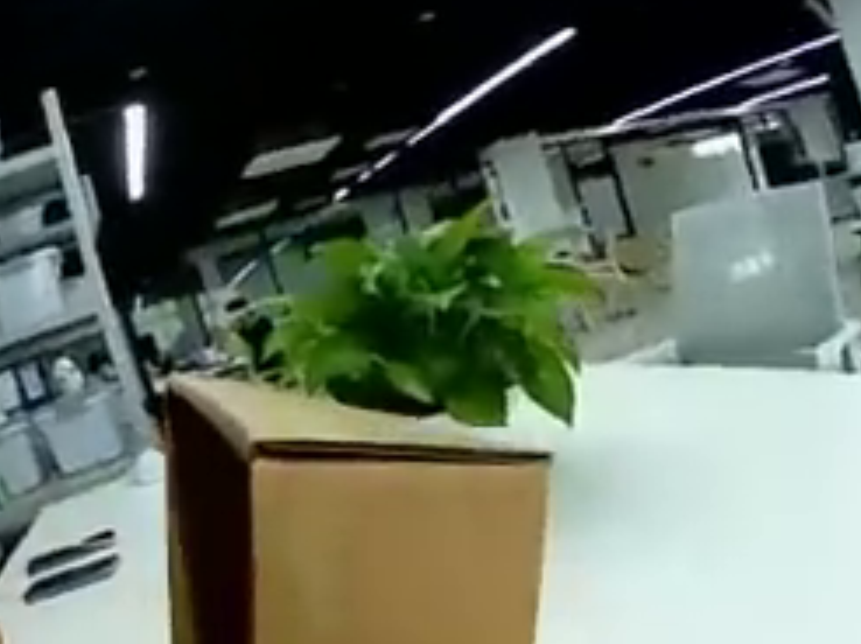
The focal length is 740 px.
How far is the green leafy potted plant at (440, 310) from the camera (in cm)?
73.7
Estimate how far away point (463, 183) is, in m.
5.20
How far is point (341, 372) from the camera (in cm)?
70.4
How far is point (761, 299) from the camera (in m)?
1.50
